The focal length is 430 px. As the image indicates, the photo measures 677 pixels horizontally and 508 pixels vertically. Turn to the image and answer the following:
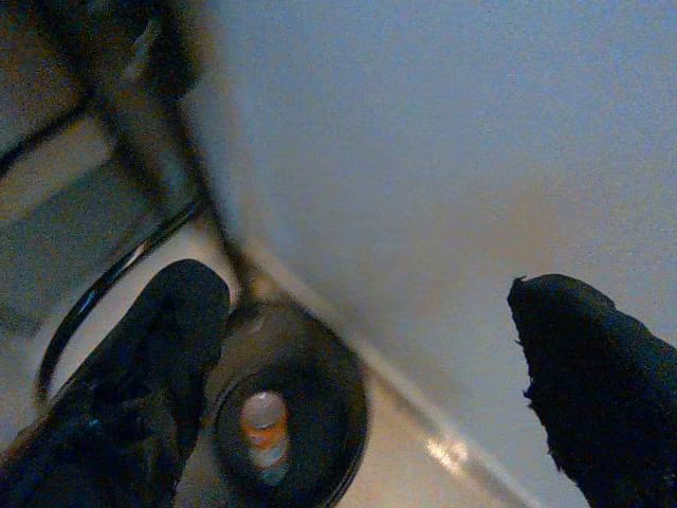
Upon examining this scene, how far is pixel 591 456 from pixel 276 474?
0.620m

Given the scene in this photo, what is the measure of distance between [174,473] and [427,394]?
0.653 m

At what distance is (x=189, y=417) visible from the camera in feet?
0.250

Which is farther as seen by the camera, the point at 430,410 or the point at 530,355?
the point at 430,410

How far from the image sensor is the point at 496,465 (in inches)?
24.34

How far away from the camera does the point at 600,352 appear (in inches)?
2.84

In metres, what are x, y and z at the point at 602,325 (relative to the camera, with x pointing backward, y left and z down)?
(-0.074, -0.046, 0.013)

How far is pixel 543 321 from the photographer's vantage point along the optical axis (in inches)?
3.52

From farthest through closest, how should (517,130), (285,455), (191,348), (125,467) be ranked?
1. (285,455)
2. (517,130)
3. (191,348)
4. (125,467)

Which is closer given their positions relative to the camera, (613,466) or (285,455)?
(613,466)

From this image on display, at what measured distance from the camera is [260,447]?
23.63 inches

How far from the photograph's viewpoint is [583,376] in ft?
0.251

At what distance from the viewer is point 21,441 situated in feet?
0.186

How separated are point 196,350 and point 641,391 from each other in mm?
75

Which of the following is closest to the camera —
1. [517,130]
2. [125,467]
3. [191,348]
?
[125,467]

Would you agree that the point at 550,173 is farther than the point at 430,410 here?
No

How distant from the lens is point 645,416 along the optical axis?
6.3 centimetres

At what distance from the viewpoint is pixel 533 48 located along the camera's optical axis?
205 millimetres

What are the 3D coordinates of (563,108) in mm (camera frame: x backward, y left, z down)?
(-214, -113, -70)

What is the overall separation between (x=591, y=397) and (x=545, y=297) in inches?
0.87

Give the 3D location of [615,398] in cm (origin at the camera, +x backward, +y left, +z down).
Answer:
(-6.9, -4.4, 2.4)

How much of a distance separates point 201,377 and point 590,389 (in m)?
0.072

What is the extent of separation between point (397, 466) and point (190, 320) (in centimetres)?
72.0
